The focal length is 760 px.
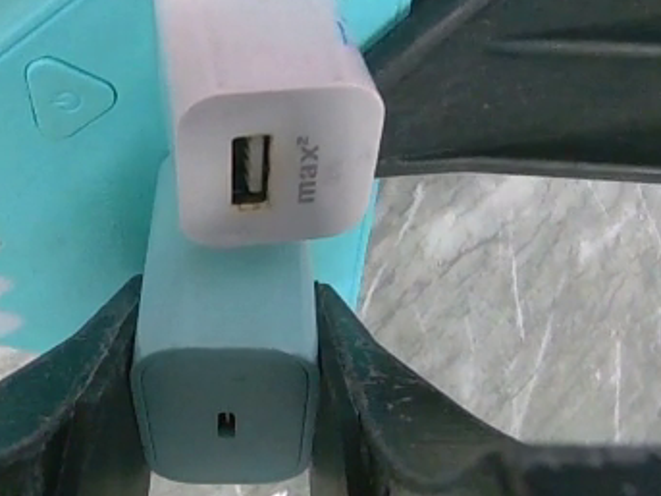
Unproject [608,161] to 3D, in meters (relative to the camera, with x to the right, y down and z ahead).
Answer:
(0.048, -0.015, 0.133)

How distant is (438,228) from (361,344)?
0.144 meters

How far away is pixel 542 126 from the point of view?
0.423ft

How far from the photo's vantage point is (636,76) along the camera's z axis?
0.126m

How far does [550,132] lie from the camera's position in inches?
5.12

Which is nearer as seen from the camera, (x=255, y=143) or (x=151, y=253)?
(x=255, y=143)

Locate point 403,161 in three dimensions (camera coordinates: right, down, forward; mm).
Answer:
(12, -15, 127)

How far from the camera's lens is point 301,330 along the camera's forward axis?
111 mm

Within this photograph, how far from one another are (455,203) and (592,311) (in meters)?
0.083

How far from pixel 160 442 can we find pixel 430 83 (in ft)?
0.231

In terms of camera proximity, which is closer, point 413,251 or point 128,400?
point 128,400

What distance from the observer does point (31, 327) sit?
6.04 inches

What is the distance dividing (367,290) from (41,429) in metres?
0.169

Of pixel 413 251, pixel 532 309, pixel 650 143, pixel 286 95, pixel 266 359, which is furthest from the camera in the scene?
pixel 532 309

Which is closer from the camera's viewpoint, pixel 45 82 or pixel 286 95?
pixel 286 95

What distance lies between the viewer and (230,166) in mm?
93

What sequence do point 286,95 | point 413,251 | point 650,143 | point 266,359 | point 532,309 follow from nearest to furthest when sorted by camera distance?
point 286,95, point 266,359, point 650,143, point 413,251, point 532,309

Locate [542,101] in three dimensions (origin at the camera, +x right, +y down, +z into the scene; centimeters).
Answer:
(3.4, -2.4, 12.5)

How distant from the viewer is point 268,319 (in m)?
0.111

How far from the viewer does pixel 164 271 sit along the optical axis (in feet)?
0.382

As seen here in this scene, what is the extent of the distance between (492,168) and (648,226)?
7.67 inches

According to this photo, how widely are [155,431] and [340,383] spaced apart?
0.036 metres

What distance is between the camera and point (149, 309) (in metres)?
0.112
